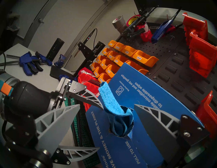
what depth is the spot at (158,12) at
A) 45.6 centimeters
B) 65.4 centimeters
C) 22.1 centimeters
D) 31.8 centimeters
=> B
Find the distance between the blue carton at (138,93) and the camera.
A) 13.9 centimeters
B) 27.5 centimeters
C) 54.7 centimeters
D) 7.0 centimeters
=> A
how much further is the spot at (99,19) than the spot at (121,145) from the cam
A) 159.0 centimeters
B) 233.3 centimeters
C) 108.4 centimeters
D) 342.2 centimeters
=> A
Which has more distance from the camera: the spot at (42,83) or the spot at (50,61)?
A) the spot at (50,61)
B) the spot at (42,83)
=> A
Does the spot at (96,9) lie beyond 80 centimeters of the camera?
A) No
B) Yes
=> B
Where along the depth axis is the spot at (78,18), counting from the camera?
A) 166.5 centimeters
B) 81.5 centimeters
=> A
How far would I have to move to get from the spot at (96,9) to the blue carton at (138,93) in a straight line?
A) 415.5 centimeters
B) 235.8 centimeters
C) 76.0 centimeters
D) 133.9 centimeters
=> B
